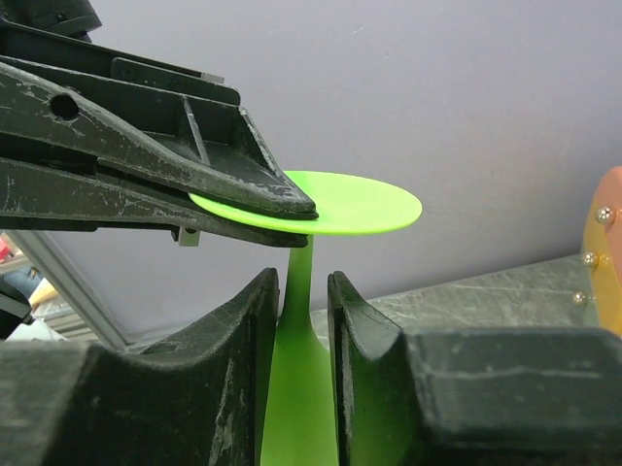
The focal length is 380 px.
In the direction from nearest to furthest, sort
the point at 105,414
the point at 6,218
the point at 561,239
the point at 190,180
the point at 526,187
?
the point at 105,414, the point at 190,180, the point at 6,218, the point at 526,187, the point at 561,239

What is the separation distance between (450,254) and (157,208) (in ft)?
2.178

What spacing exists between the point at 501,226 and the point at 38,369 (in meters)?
0.740

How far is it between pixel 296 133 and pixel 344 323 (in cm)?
49.8

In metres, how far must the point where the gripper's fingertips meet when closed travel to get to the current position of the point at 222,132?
0.071

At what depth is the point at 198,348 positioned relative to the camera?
0.243ft

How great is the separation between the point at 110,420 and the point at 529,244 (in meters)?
0.793

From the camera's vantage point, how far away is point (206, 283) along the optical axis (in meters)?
0.714

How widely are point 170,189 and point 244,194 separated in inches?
1.10

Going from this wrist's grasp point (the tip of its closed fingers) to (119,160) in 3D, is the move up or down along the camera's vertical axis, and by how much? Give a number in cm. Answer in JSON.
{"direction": "up", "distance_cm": 3.9}

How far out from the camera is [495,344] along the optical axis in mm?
35

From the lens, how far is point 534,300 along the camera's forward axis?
0.636 metres

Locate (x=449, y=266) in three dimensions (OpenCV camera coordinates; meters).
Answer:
(0.250, 0.069, 0.726)

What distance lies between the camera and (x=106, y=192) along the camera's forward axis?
12.3 cm

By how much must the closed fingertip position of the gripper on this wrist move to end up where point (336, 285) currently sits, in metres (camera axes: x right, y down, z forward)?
(0.009, 0.001, -0.026)

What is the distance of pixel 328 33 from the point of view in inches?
19.34

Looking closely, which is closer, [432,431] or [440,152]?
[432,431]

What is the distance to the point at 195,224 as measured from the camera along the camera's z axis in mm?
119

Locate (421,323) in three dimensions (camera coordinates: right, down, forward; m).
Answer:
(0.175, 0.159, 0.650)

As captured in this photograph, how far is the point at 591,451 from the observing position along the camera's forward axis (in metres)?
0.029

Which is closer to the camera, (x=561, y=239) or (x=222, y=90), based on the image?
(x=222, y=90)

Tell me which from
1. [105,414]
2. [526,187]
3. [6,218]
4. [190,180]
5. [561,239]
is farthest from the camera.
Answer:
[561,239]

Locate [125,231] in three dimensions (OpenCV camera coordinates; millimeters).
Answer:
(-323, 2, 637)

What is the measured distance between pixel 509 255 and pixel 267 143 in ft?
1.634

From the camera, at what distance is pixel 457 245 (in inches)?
27.51

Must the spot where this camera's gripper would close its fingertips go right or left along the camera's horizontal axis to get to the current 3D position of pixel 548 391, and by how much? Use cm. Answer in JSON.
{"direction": "right", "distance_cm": 2.2}

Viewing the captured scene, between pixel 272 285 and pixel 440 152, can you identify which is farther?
pixel 440 152
